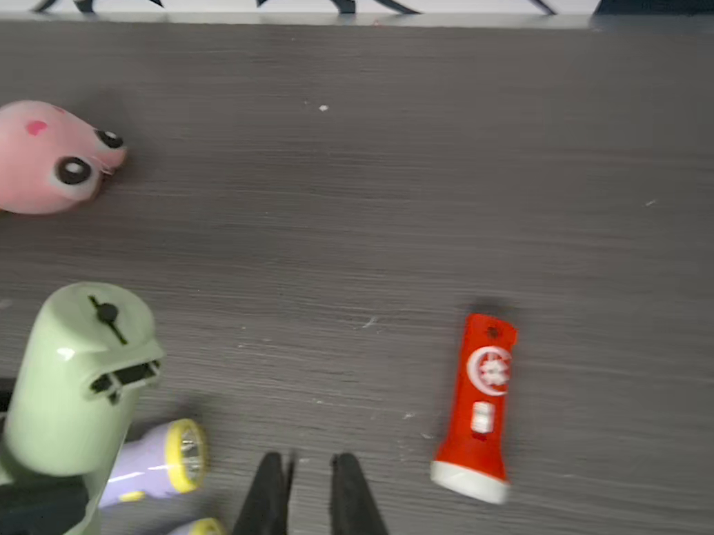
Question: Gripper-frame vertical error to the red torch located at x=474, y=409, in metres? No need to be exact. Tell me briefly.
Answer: Shift 0.17 m down.

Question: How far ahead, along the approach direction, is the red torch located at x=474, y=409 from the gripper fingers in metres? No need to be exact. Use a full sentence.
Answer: The forward distance from the fingertips along the gripper's axis to the red torch located at x=474, y=409 is 0.17 m.

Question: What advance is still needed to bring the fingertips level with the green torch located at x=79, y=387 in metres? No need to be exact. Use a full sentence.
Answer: Measured along the approach axis, the fingertips are short of the green torch located at x=79, y=387 by 0.03 m.

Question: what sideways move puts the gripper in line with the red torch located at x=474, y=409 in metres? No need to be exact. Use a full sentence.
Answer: Laterally, the red torch located at x=474, y=409 lies away from the gripper tips by 0.10 m to the right.

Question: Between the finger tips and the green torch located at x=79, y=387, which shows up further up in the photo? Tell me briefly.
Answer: In the photo, the green torch located at x=79, y=387 appears further up.

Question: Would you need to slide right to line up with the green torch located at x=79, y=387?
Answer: no

